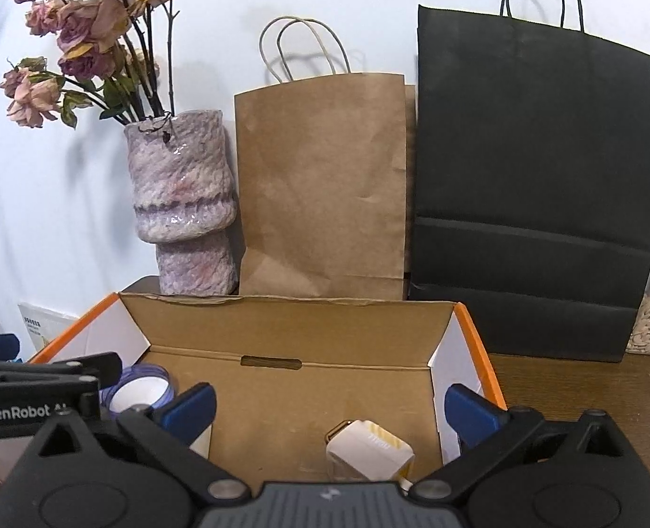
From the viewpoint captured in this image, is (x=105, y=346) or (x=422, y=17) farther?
(x=105, y=346)

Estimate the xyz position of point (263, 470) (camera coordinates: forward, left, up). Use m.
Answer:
(0.206, 0.043, -0.138)

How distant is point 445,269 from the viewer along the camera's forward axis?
12.16 inches

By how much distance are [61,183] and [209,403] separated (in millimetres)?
734

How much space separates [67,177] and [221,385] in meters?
0.60

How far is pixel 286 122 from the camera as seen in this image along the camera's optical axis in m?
0.36

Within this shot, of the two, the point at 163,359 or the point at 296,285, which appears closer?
the point at 163,359

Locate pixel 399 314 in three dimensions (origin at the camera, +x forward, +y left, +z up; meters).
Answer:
(0.279, -0.060, -0.041)

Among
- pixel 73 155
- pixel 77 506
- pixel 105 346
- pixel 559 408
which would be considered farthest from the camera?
pixel 73 155

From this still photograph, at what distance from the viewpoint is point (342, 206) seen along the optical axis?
0.36 metres

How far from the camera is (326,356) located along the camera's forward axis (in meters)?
0.30

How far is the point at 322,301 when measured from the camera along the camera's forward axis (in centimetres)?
28.6

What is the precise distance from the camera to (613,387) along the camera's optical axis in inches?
9.41

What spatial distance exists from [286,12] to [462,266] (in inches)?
14.61

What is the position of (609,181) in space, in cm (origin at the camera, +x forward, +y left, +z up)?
(23.1, -25.1, 8.3)

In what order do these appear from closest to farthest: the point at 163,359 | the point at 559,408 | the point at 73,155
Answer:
the point at 559,408
the point at 163,359
the point at 73,155

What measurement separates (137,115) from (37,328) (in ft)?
3.05

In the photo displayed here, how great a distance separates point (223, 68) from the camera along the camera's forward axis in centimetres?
41.0

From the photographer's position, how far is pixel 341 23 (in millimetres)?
351

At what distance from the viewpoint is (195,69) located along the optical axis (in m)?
0.42

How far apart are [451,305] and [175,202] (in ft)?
0.99

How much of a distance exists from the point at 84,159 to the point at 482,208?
668 millimetres
